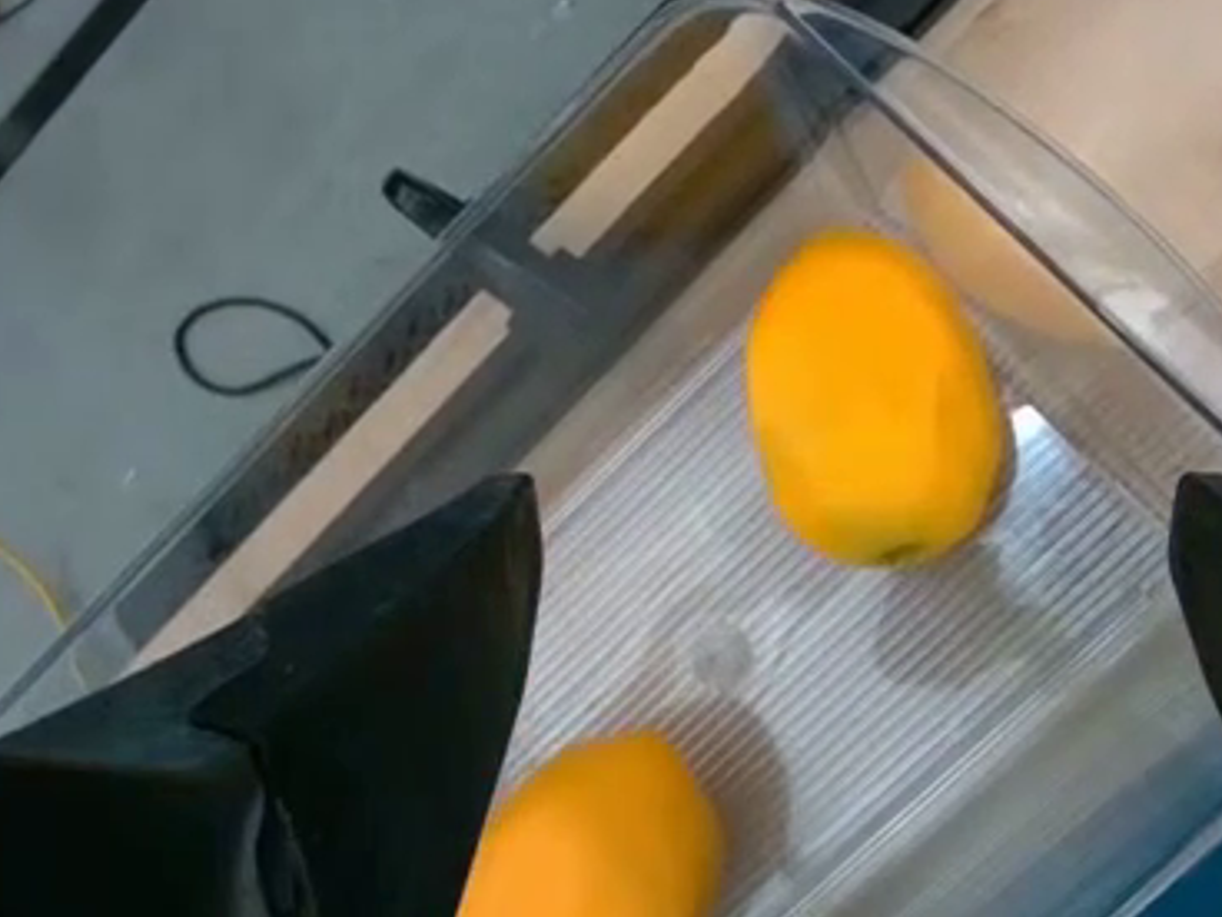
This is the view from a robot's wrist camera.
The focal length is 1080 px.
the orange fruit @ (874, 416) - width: 0.05 metres
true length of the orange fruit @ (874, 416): 0.07 metres
